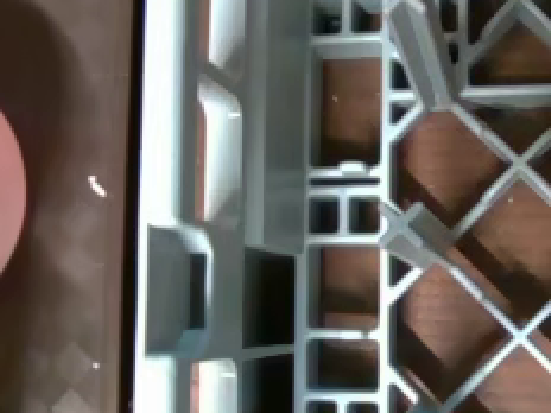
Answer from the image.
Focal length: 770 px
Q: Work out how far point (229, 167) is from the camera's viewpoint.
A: 8.3in
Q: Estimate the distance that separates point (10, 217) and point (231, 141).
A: 4.5in
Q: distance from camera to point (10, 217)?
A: 11.4in
